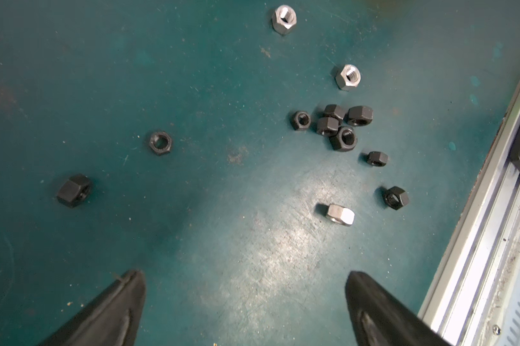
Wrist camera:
Query: If a spotlight crossed the photo starting at the right edge, would it light the small black nut located at (343, 141) after or before lighting the centre?
Result: before
Query: If objects in the photo were listed from top to bottom, which of the silver nut located at (284, 17) or the small black nut located at (343, 141) would come earlier?
Result: the silver nut
Query: Is more or less of the small black nut located at (343, 141) found on the photo's right half than on its left half?
Result: more
